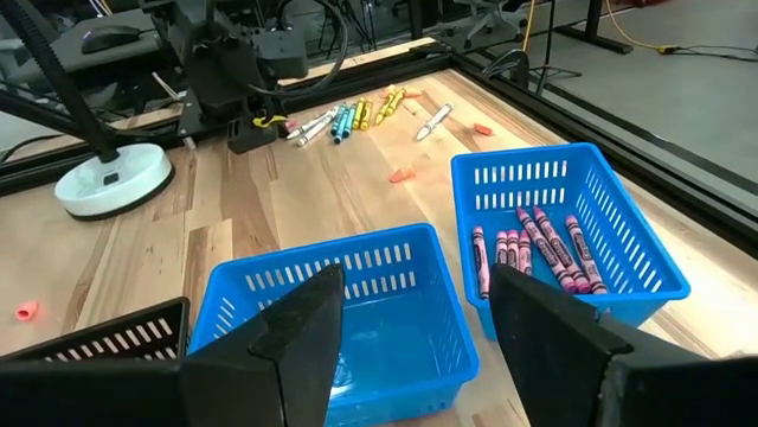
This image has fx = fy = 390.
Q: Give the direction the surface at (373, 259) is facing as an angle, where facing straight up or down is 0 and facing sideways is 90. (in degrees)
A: 79
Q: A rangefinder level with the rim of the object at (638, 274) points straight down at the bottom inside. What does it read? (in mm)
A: 58
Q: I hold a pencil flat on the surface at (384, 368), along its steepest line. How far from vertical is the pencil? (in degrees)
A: 89
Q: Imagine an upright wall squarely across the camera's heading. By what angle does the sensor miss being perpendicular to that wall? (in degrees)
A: 50
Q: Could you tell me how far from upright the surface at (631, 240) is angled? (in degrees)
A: 3
